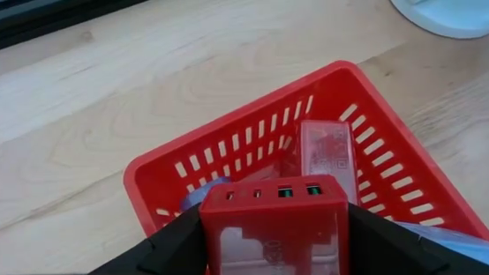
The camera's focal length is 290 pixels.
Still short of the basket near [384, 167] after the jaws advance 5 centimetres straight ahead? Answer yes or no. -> no
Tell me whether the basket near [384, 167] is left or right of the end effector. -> That's right.
